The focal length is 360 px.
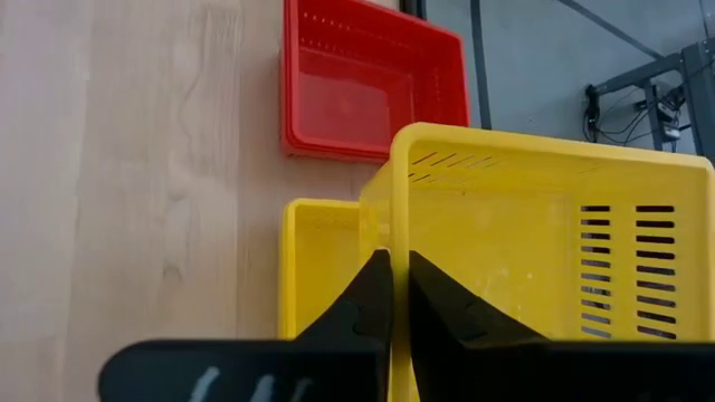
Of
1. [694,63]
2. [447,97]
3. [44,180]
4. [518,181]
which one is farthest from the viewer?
[694,63]

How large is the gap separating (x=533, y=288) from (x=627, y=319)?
4.2cm

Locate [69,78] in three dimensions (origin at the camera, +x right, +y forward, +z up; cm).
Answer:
(-17.9, 22.3, 7.8)

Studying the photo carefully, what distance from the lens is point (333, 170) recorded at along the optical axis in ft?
1.00

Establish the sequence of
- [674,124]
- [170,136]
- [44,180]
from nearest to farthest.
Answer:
[44,180] → [170,136] → [674,124]

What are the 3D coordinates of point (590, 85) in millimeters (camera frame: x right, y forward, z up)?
(1525, 2361, 787)

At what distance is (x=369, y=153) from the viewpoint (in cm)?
25.4

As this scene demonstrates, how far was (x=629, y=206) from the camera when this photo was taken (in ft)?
0.55

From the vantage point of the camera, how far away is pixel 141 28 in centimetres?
24.7

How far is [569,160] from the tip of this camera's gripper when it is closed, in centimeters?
7.4

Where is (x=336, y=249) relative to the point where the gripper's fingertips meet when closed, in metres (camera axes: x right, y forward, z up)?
(-0.027, 0.167, -0.015)

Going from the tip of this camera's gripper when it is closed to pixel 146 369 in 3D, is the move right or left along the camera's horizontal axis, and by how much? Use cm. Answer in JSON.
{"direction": "left", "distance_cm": 3.1}

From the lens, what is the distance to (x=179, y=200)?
0.24 metres

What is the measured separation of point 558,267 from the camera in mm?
184

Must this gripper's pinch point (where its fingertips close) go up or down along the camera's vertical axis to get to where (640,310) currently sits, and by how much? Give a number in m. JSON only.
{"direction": "down", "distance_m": 0.030}

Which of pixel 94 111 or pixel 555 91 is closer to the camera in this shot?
pixel 94 111

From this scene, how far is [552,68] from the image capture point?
7.061 ft

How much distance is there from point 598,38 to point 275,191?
10.014ft

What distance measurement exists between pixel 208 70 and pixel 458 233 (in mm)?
217

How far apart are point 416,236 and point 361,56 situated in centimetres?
21.1

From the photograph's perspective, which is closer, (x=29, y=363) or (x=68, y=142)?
(x=29, y=363)

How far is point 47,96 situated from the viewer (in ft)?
0.71

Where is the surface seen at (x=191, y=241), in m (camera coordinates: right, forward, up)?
(-0.112, 0.244, -0.025)

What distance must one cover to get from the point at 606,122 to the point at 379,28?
268.5 cm

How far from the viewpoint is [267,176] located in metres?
0.28

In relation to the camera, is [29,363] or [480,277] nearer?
[480,277]

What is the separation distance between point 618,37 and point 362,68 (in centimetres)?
325.5
